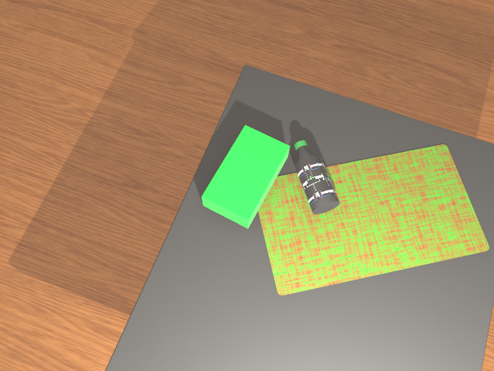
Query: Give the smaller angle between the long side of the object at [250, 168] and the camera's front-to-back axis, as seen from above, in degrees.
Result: approx. 26 deg
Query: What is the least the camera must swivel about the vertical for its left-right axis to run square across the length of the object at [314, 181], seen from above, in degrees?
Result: approx. 20 deg
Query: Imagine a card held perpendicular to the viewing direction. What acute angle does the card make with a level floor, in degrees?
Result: approx. 23 deg
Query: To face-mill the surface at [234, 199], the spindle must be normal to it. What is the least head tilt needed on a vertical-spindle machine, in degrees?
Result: approx. 0 deg
